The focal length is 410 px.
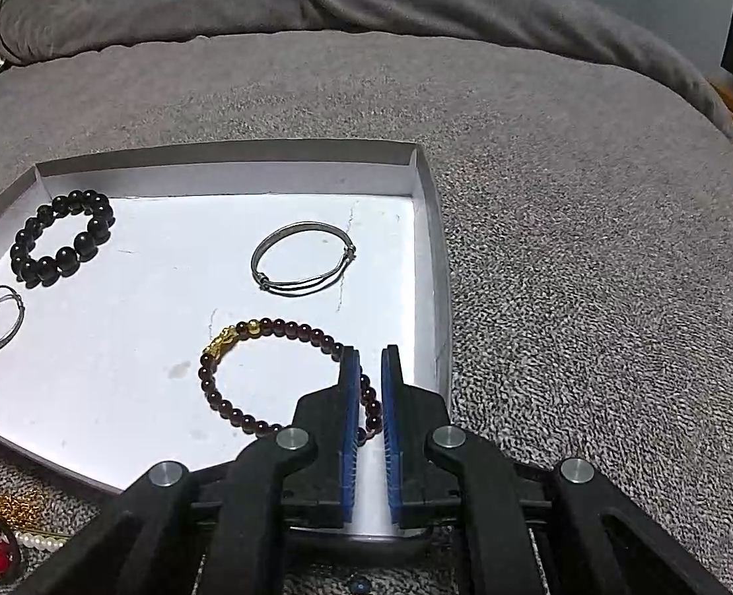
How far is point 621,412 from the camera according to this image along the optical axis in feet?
0.447

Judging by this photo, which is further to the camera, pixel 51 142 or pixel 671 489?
pixel 51 142

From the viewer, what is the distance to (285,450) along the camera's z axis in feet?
0.247

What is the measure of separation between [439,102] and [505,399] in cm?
29.9

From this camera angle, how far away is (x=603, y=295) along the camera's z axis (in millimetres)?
179

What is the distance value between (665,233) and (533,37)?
478 millimetres

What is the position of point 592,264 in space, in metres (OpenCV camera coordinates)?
(0.122, -0.016, 0.195)

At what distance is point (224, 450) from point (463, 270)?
0.134 m

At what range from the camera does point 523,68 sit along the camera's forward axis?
442mm

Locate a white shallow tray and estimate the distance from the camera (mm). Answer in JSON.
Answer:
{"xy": [432, 252], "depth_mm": 168}

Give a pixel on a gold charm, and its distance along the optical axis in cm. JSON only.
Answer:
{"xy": [221, 342], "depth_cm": 16.0}

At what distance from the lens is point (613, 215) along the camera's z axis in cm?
22.7

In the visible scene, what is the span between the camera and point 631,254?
0.199 metres

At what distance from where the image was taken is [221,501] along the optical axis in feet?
0.218

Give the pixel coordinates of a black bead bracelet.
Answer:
(63, 238)

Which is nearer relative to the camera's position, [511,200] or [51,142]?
[511,200]

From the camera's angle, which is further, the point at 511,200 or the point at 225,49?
the point at 225,49

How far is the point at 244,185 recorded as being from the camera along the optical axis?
0.232 m

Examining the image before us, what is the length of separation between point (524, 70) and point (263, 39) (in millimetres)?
394

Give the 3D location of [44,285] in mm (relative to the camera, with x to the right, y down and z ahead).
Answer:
(-191, -2, 186)
